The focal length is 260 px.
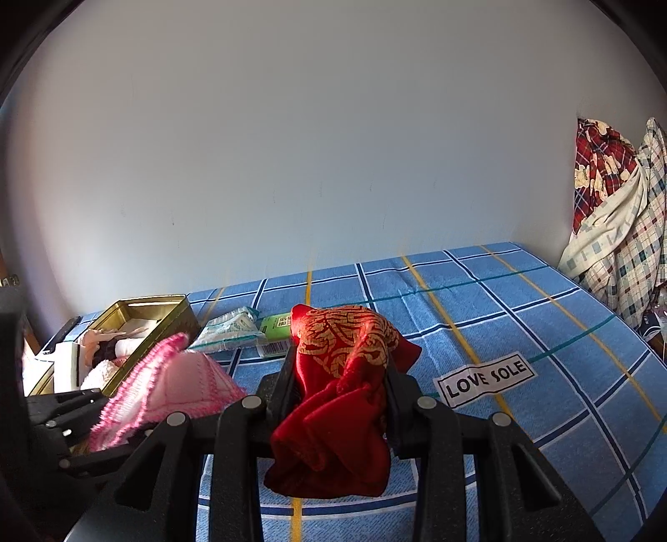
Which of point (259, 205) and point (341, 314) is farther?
point (259, 205)

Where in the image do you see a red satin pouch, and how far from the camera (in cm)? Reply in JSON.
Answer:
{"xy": [338, 400], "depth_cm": 7.4}

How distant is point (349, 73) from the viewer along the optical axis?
0.28 m

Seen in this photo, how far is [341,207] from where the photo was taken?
386mm

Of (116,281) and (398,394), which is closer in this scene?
(398,394)

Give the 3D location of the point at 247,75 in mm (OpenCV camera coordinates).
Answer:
(-134, -318, 274)

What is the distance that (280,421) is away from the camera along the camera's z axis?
2.82 inches

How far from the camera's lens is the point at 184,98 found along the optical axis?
27.6cm

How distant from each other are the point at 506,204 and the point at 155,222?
654 millimetres

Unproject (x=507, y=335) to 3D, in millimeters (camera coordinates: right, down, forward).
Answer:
(173, 51, 214)

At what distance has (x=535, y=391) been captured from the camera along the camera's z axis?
14.7cm

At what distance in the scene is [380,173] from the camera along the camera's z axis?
0.36m

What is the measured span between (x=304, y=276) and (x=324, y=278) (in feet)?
0.12

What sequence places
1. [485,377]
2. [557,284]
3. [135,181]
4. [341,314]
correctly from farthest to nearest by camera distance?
[135,181] > [557,284] > [485,377] > [341,314]

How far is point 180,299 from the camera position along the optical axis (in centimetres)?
30.3

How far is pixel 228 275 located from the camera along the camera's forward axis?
1.407 feet

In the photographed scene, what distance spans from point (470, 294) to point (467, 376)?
14.0cm

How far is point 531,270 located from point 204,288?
56.4cm
